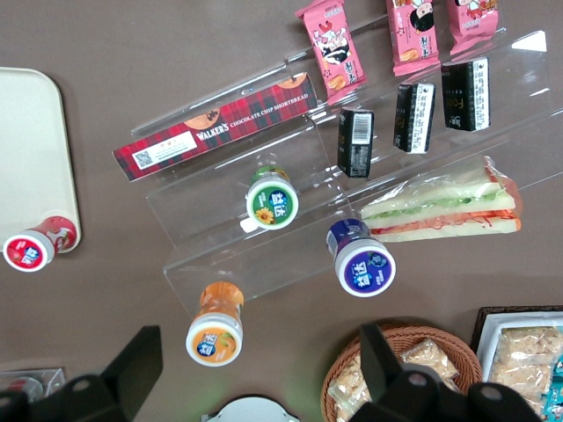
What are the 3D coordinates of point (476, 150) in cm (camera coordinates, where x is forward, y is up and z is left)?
(52.5, 9.5, -29.8)

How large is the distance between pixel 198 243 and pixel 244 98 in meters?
0.249

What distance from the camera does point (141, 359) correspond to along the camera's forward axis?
0.121m

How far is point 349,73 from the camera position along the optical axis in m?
0.414

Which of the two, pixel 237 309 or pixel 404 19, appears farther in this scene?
pixel 404 19

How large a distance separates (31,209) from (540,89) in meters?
0.785

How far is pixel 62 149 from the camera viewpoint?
0.480 metres

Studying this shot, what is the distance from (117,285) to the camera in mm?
558

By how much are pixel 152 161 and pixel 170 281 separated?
0.142 meters

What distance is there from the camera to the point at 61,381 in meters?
0.607

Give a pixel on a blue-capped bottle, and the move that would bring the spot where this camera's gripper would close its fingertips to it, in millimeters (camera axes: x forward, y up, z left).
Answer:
(361, 260), offset (157, 8, -80)

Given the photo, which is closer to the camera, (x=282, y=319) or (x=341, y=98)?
(x=341, y=98)

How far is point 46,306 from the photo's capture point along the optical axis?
0.562 metres

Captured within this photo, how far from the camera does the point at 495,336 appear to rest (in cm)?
57.9

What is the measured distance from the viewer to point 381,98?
1.597 ft

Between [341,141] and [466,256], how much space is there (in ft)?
1.165

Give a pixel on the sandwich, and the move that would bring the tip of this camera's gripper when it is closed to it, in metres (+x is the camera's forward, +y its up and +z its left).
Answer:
(444, 205), offset (0.154, 0.059, -0.156)

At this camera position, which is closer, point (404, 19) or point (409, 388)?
point (409, 388)

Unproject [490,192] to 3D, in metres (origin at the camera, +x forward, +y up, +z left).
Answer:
(0.281, 0.015, -0.171)
